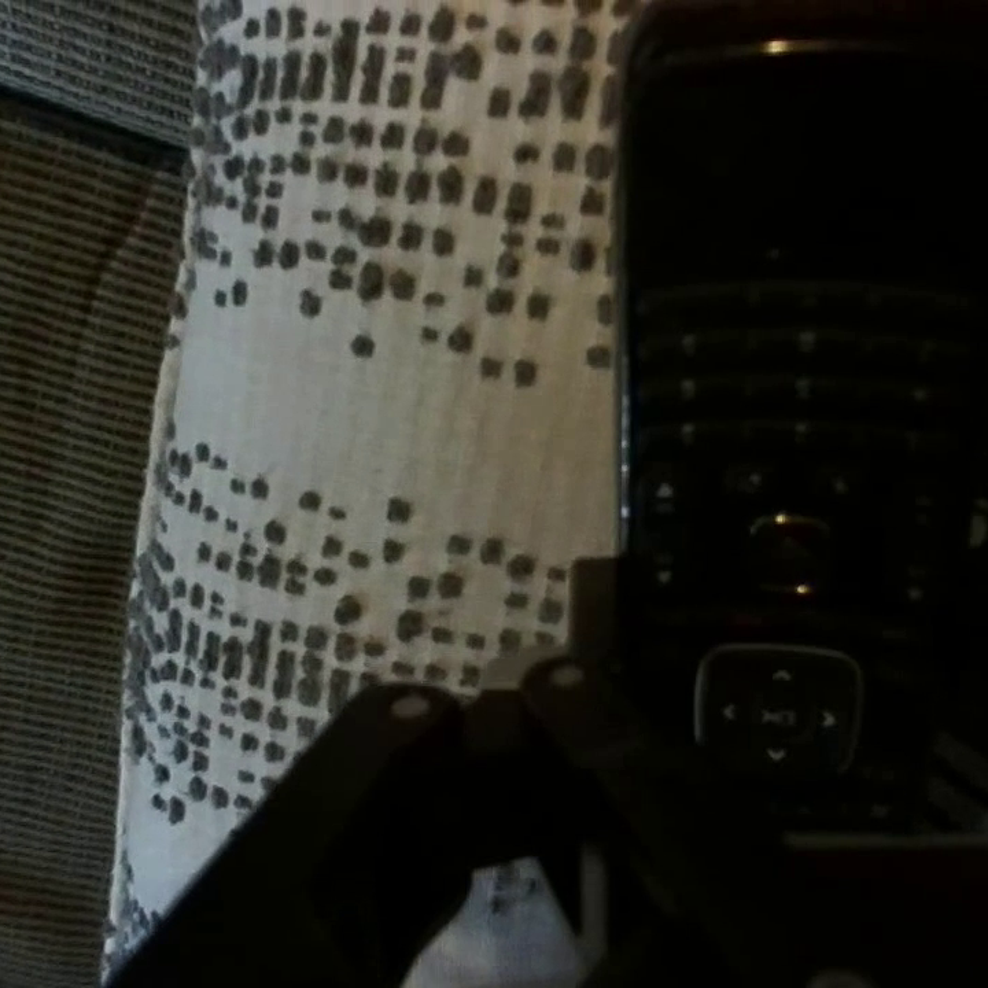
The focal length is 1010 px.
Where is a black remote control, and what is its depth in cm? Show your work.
Location: (825, 121)
Endpoints: (622, 376), (974, 402)
Apparent size = √((974 - 622)² + (402 - 376)²) = 353 px
Physical size ≈ 5.0 cm
Depth = focal length · physical size / apparent size = 1010 · 5.0 / 353 = 14.3 cm
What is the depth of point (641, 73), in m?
0.13
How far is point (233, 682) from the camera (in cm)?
22.1
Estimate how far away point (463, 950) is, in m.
0.22
